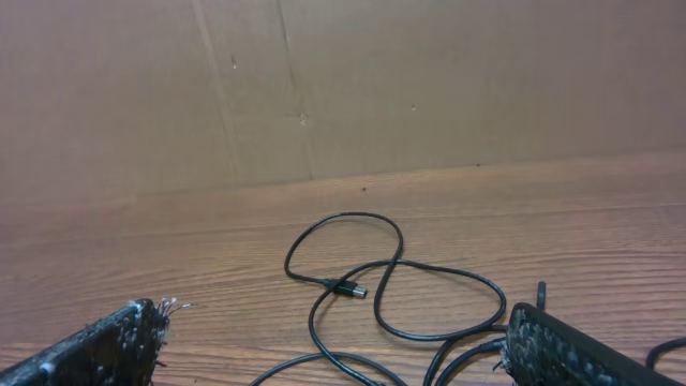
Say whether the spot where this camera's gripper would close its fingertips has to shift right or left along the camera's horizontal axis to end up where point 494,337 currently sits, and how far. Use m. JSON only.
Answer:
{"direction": "right", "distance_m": 0.130}

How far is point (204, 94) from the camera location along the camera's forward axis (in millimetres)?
618

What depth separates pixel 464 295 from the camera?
337 millimetres

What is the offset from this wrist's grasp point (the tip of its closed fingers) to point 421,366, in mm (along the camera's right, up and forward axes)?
(66, -106, 183)

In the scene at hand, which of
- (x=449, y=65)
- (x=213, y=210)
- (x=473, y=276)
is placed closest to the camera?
(x=473, y=276)

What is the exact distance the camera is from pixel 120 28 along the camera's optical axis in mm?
588

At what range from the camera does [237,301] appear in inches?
15.01

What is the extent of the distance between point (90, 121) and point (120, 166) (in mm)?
100

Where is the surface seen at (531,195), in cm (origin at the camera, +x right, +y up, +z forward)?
(26.6, -0.6, 48.2)

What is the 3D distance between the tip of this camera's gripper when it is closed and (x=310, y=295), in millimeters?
291

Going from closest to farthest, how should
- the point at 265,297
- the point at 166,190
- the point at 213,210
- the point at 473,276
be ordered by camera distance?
the point at 473,276, the point at 265,297, the point at 213,210, the point at 166,190

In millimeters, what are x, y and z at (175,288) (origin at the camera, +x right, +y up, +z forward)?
(-200, -119, 419)

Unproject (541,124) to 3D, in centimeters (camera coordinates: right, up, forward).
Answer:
(32.3, 10.6, 55.3)

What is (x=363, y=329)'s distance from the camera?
32.0cm

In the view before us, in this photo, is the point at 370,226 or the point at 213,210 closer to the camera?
the point at 370,226

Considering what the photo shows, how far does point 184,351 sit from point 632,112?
685mm

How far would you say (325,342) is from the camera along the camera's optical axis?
0.313m

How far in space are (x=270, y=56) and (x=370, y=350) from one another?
474 millimetres

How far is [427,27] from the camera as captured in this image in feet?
1.704

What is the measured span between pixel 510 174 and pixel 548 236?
6.84 inches

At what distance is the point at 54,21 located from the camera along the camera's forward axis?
1.966ft

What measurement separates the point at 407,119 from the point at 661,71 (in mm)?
365

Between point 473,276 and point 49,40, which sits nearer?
point 473,276

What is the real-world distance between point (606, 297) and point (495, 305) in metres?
0.095

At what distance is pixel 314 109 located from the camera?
599mm

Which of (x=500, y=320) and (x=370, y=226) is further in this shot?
(x=370, y=226)

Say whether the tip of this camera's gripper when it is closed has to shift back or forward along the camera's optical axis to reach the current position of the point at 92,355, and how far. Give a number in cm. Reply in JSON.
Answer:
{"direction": "back", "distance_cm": 2.8}
